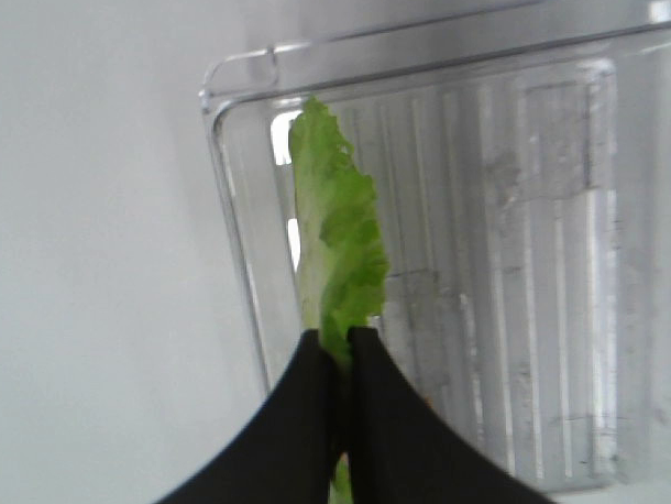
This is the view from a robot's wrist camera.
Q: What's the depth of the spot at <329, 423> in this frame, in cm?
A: Around 10.0 centimetres.
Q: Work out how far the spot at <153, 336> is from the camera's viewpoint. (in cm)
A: It's 21.9 centimetres away.
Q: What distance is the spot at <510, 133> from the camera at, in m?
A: It's 0.188 metres away.
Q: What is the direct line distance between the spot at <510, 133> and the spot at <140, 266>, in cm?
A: My estimate is 14.6 centimetres.
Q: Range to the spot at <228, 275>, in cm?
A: 21.0 centimetres or so.
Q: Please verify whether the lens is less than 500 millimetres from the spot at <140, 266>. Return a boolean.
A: true
